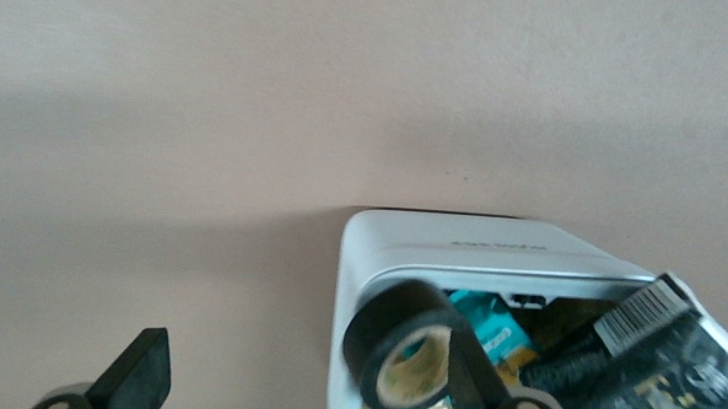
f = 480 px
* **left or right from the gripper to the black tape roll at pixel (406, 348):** right
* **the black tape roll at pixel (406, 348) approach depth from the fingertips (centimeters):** 1.5
